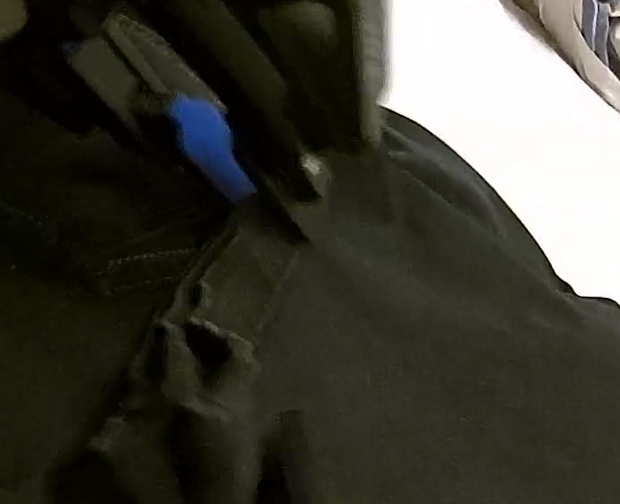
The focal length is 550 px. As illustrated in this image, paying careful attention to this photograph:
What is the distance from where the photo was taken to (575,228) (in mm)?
493

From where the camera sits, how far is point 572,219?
1.651 feet

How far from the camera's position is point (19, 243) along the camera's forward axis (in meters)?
0.16

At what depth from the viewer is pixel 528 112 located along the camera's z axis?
2.076 ft

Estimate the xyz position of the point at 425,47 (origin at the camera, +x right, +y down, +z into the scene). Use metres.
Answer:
(0.139, -0.233, 0.598)

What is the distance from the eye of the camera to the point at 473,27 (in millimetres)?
773

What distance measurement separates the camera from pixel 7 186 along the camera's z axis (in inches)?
6.82

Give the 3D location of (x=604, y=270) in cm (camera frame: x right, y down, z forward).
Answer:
(28.3, 1.4, 47.4)

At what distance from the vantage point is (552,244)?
0.45 metres

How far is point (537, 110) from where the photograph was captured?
0.66 meters

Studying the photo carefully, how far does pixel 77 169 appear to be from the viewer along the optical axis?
0.626ft
